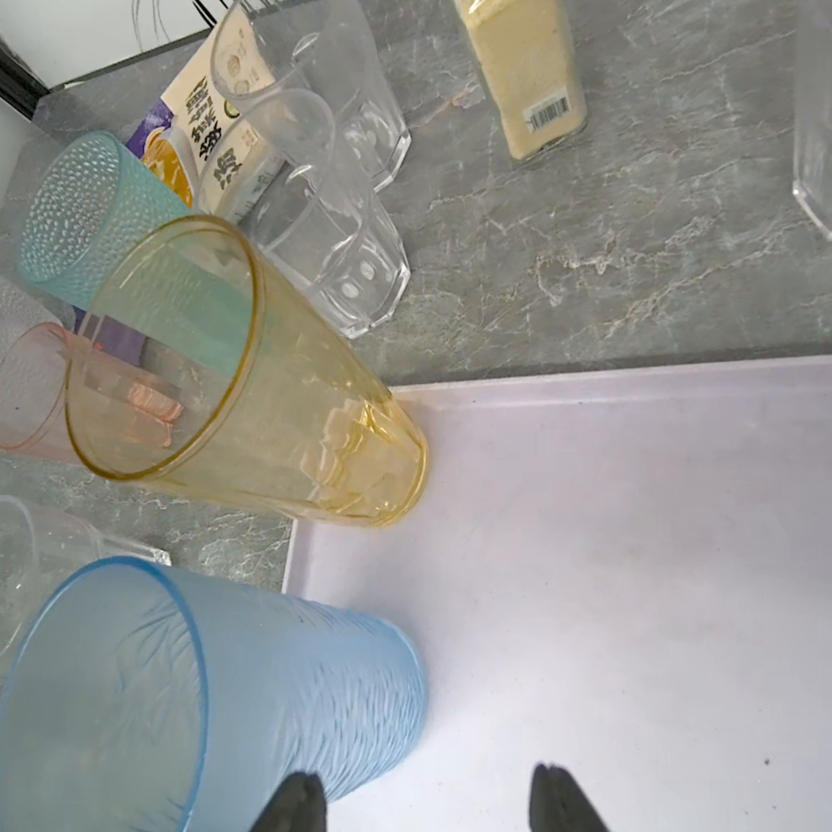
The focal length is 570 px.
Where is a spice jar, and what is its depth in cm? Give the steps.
Location: (522, 48)
Edges: (479, 67), (570, 33)
Size in pixels = √((570 − 479)² + (67 − 33)²) = 97 px
Actual size ≈ 4.1 cm
Distance = focal length × actual size / size in pixels = 570 × 4.1 / 97 = 24.1 cm
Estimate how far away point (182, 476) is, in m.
0.165
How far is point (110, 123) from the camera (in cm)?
51.6
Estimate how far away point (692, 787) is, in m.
0.203
